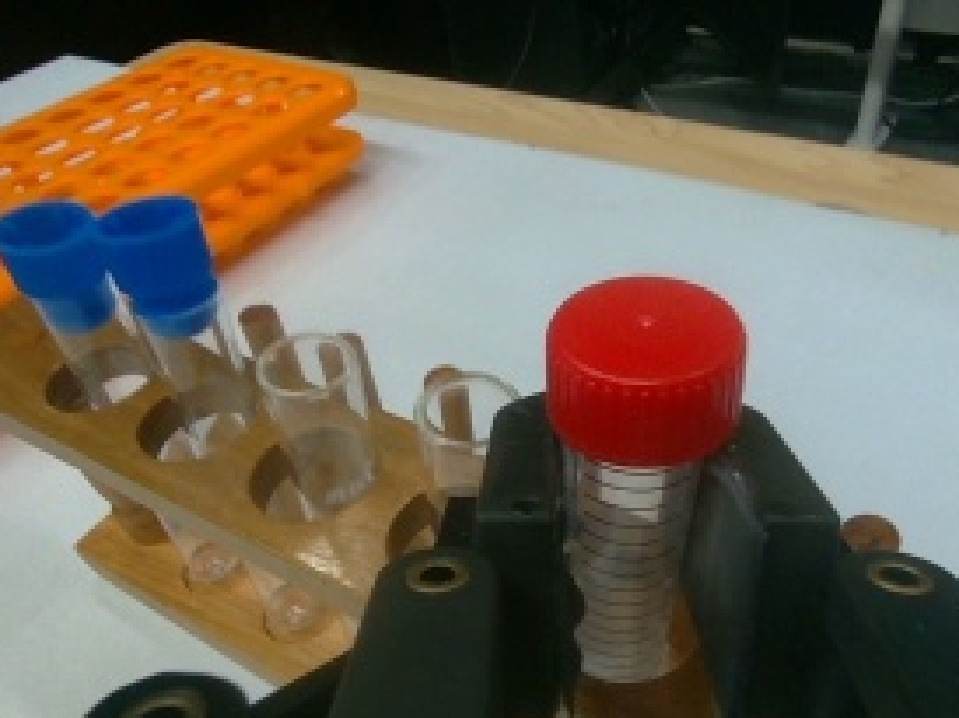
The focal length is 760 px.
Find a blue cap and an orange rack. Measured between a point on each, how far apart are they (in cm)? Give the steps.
Blue cap: pixel (40, 236), depth ≈ 13.1 cm
Orange rack: pixel (208, 127), depth ≈ 32.9 cm
Difference in the image plane ≈ 11.2 cm
Depth difference = 32.9 - 13.1 = 19.8 cm
Straight-line distance = sqrt(difference in the image plane^2 + depth difference^2) = sqrt(11.2^2 + 19.8^2) = 22.7 cm
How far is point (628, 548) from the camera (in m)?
0.081
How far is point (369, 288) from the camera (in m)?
0.317
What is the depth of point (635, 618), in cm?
8.5
